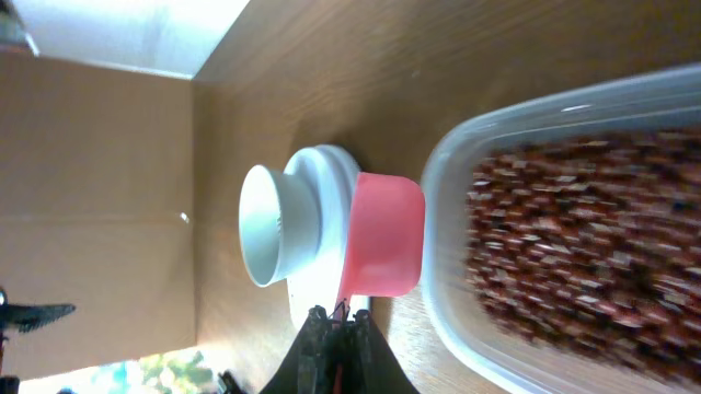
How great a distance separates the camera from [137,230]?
0.987 m

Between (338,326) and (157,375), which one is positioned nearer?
(338,326)

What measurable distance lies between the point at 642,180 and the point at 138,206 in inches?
43.49

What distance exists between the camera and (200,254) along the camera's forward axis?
3.238 feet

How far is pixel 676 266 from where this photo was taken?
4.84 inches

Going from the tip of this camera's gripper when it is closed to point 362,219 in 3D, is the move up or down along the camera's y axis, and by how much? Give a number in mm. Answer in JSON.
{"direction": "up", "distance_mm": 27}

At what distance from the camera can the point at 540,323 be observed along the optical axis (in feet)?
0.514

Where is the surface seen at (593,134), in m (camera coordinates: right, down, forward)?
(0.098, -0.025, 0.140)

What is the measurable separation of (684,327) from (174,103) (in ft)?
3.804

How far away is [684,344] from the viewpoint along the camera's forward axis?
122 mm

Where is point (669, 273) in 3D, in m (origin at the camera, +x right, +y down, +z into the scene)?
(0.114, 0.027, 0.124)

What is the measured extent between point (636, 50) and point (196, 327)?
45.62 inches

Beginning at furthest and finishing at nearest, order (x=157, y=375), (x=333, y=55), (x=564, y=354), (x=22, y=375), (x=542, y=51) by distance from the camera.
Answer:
1. (x=157, y=375)
2. (x=22, y=375)
3. (x=333, y=55)
4. (x=542, y=51)
5. (x=564, y=354)

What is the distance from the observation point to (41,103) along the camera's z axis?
0.882m

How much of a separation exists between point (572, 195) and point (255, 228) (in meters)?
0.327

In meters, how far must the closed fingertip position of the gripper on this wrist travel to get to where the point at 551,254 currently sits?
0.106

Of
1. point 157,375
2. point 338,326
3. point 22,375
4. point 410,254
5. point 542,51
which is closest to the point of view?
point 338,326

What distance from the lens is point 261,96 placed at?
0.588 m

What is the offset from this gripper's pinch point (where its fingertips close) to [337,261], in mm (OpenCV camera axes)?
(-9, 24, 232)

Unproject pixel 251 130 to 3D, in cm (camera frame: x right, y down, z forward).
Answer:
(-17.0, -11.7, 63.1)

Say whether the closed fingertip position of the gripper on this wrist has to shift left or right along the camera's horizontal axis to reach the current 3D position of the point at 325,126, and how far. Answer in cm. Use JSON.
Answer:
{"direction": "left", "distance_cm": 2.5}

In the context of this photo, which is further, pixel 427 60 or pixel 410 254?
pixel 427 60

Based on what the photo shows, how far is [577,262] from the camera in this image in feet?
0.476

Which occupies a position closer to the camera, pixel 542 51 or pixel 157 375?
pixel 542 51

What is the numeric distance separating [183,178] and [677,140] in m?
1.107

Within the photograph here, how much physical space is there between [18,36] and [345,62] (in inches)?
38.23

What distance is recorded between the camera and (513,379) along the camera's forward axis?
0.491ft
